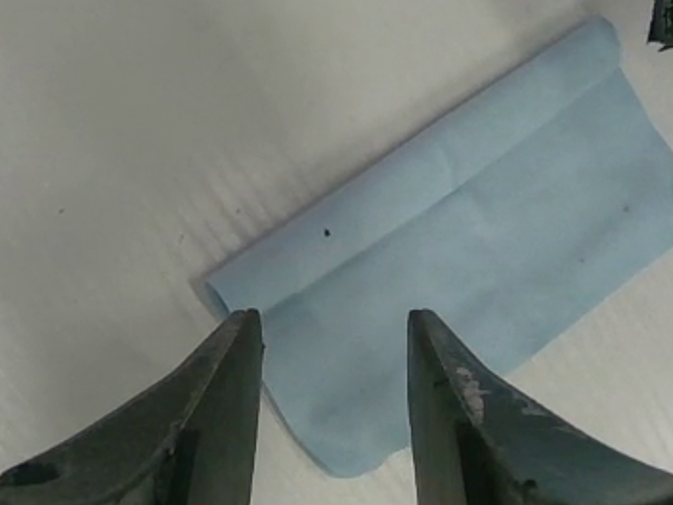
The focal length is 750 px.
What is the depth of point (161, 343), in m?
0.17
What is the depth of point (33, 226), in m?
0.16
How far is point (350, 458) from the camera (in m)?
0.18
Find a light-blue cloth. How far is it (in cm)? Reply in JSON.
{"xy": [528, 203], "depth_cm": 20.6}
